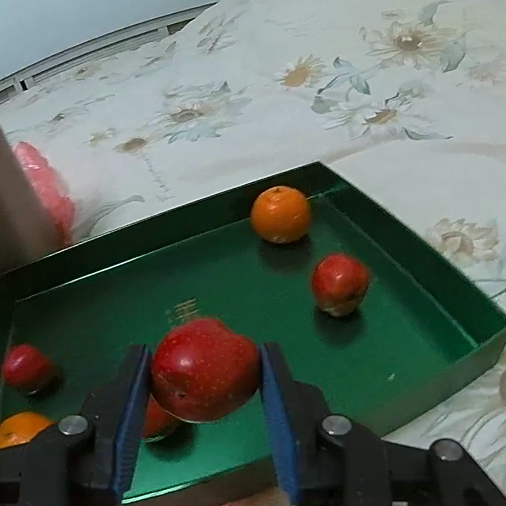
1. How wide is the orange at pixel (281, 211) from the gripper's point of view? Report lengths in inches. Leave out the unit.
2
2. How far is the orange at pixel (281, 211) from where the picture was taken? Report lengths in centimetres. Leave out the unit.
27
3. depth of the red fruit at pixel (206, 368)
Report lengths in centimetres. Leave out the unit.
10
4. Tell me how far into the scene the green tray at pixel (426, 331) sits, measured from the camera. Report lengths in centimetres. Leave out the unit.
19
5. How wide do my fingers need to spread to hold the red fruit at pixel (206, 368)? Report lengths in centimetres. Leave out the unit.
3
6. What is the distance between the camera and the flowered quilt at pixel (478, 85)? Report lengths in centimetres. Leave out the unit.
36
